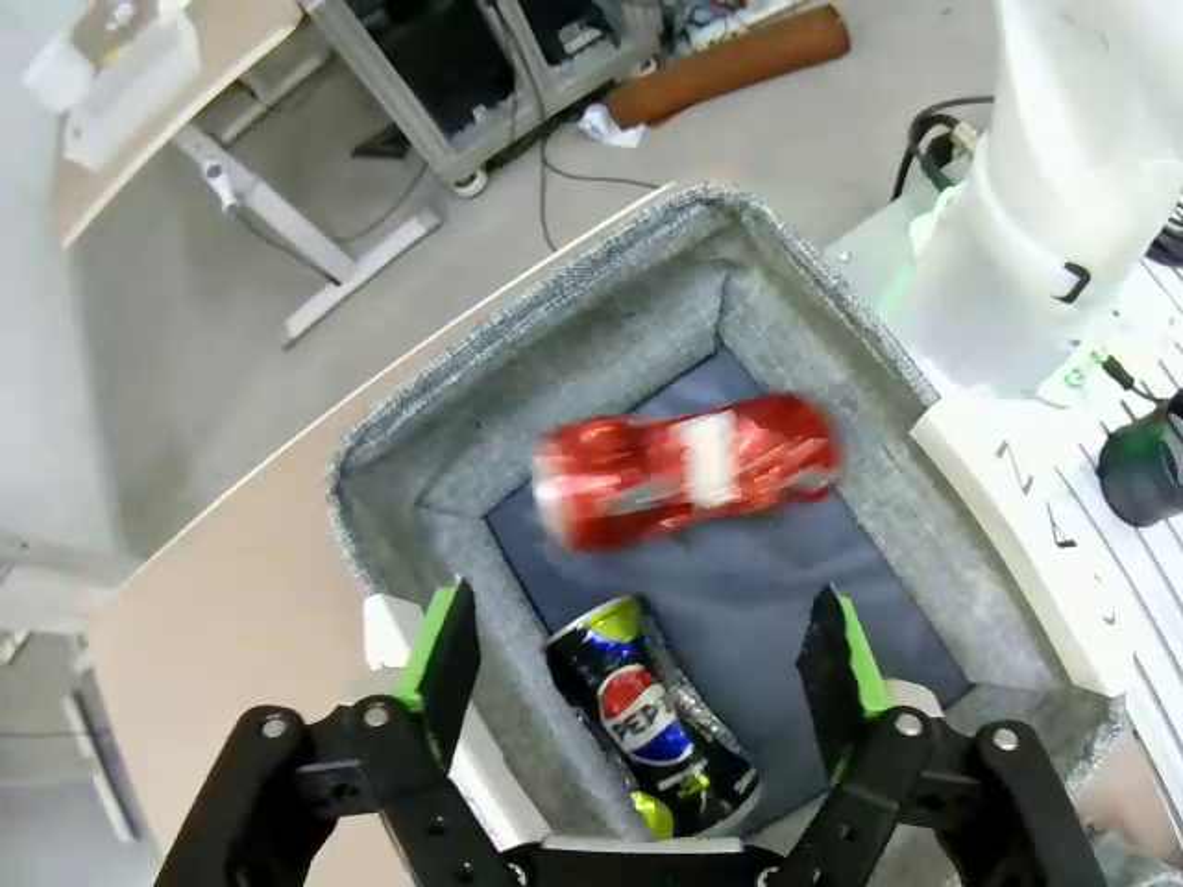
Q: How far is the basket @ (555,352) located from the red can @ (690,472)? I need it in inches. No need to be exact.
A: About 3 in
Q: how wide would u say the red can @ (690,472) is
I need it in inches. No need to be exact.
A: About 2 in
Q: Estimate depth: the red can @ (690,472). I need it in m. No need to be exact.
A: About 0.27 m
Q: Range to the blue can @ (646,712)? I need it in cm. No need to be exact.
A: About 26 cm
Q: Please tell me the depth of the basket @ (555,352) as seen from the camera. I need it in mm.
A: About 308 mm
